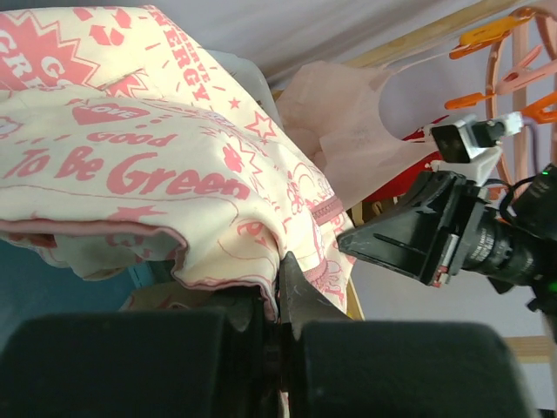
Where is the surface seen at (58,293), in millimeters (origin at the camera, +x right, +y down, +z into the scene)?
(-155, 57, 236)

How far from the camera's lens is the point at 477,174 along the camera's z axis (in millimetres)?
300

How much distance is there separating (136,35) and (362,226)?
222mm

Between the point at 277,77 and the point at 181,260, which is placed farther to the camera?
the point at 277,77

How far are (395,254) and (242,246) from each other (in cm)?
22.5

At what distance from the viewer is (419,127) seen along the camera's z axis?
637 millimetres

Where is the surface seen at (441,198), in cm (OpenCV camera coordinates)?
(14.2, -1.2, 29.6)

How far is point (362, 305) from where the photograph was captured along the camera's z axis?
0.827 metres

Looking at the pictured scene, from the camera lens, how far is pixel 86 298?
23.8 cm

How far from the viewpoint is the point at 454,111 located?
602mm

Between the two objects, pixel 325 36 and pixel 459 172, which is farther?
pixel 325 36

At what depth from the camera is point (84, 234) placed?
10.4 centimetres

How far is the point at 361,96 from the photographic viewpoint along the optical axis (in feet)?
1.471

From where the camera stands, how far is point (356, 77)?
0.446 m

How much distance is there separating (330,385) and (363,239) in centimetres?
27.6

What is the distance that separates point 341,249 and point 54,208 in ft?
0.765

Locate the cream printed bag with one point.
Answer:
(174, 157)

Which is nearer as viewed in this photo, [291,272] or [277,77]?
[291,272]
